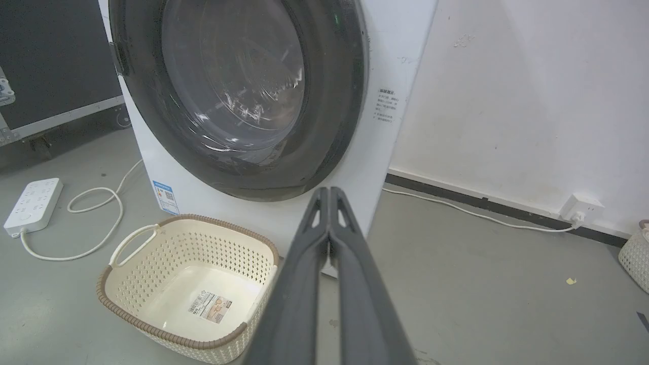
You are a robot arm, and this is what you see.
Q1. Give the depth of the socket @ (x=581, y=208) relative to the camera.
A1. 32.4 in

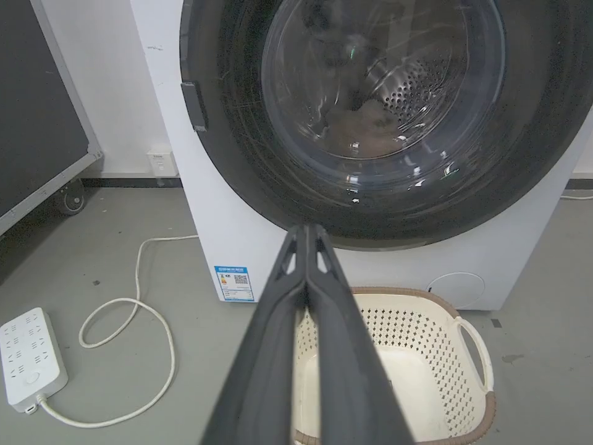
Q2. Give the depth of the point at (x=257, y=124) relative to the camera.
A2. 16.8 in

